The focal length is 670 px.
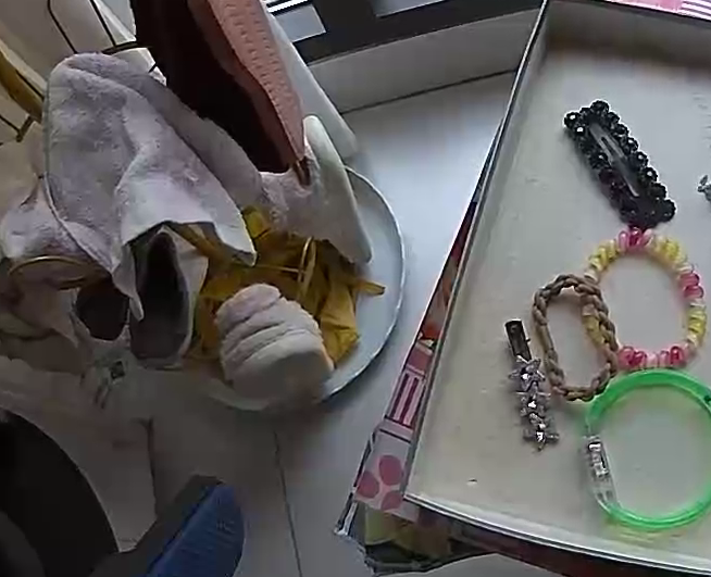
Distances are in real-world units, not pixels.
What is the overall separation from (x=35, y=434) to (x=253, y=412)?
1.409 feet

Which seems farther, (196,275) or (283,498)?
(283,498)

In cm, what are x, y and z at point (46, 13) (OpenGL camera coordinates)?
(-34.3, 28.1, -61.8)

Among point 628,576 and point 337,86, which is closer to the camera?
point 628,576

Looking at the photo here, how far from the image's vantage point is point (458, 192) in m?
1.007

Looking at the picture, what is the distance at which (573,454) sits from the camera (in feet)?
1.001

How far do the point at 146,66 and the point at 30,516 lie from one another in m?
0.458

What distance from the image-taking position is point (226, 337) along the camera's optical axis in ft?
2.540

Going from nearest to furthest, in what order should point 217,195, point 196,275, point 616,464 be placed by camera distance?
point 616,464 → point 217,195 → point 196,275

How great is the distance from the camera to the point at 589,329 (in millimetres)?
318

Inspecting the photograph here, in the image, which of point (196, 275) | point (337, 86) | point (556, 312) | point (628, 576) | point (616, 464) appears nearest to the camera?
point (628, 576)

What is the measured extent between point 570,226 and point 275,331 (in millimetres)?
453

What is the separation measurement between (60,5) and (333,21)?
41.2 cm

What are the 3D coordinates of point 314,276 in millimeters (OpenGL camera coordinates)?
(-56, 16, -921)

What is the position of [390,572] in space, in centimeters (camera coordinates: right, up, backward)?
(1.4, -16.3, -36.4)

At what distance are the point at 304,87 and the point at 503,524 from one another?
689 mm

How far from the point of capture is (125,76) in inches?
19.89

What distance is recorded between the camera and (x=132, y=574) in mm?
85

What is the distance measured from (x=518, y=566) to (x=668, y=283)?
616 millimetres

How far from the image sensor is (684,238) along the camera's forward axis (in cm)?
31.9

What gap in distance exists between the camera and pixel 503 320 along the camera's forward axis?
13.27 inches

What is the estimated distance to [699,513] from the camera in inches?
10.55

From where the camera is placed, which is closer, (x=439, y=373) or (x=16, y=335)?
(x=439, y=373)
